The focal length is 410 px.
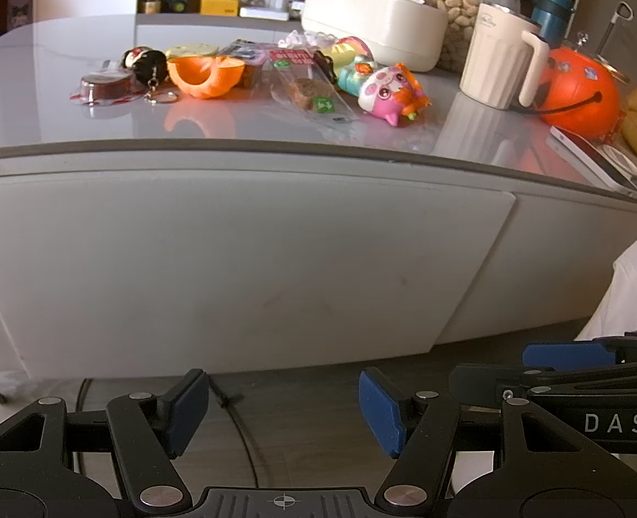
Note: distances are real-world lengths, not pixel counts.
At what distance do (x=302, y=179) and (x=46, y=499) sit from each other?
0.245 metres

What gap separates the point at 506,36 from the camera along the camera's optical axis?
427 mm

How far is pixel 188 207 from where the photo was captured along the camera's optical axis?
26.1 centimetres

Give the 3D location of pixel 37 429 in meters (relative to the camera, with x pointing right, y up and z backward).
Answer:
(-0.063, -0.038, -0.071)

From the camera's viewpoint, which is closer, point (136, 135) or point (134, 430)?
point (134, 430)

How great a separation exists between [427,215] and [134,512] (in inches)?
12.00

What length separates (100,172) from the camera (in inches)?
8.97

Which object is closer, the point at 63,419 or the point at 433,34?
the point at 63,419

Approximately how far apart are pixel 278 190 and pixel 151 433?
8.42 inches

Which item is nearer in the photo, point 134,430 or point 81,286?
point 134,430

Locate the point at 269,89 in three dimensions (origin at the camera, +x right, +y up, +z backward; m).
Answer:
(-0.038, 0.140, -0.320)

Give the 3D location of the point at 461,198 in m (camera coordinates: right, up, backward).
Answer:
(0.118, 0.050, -0.324)

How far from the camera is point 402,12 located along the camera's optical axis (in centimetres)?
46.9

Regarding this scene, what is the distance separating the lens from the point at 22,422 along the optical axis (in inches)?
2.68

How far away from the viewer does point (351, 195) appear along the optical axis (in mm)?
292

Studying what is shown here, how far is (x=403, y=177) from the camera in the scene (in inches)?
11.65

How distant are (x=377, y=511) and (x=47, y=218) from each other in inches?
10.52

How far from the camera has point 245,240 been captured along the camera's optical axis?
291mm

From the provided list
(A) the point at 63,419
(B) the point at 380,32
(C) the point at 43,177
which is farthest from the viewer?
(B) the point at 380,32

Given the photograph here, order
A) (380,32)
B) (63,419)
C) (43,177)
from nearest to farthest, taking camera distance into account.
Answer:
(63,419) → (43,177) → (380,32)

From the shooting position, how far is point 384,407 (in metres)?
0.107

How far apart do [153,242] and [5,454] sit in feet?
0.746

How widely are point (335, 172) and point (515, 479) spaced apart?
23.9cm
